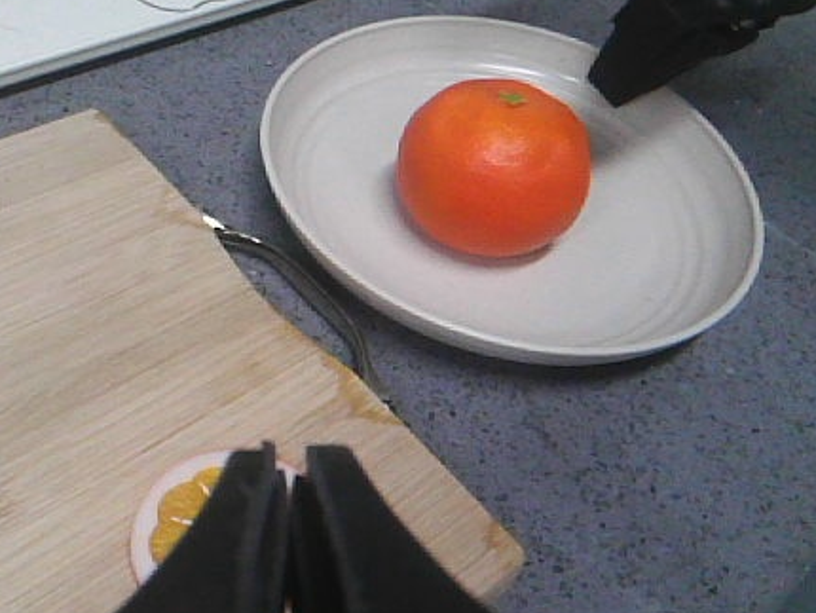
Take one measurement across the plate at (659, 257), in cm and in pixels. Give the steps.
True size ≈ 19.5 cm
Edge pixels: (262, 116), (758, 265)
Size in pixels = √((758 − 262)² + (265 − 116)²) = 518 px
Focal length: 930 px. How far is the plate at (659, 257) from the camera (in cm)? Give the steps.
Distance = focal length × true size / size in pixels = 930 × 19.5 / 518 = 35.0 cm
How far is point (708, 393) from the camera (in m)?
0.34
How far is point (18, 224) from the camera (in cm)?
33.0
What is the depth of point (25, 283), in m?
0.31
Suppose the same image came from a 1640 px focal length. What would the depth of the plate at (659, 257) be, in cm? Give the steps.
Distance = focal length × true size / size in pixels = 1640 × 19.5 / 518 = 61.7 cm
